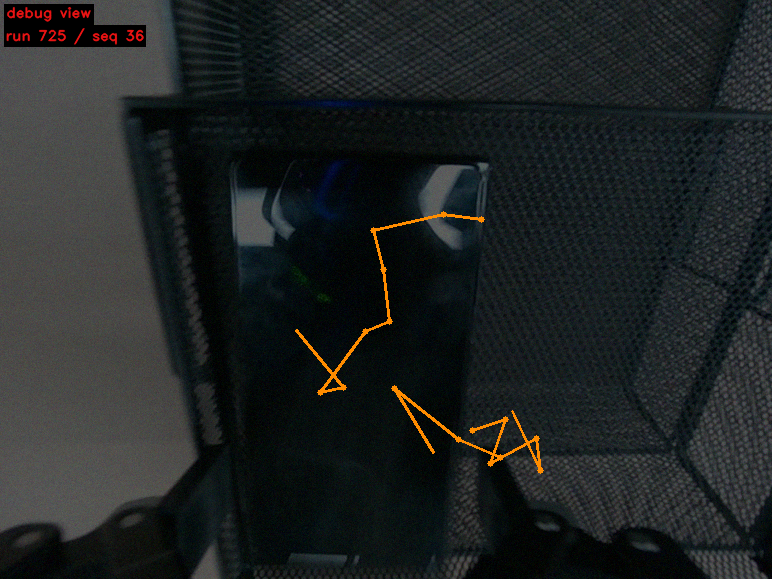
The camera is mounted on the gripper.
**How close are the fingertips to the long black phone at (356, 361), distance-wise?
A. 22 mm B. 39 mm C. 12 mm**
B. 39 mm

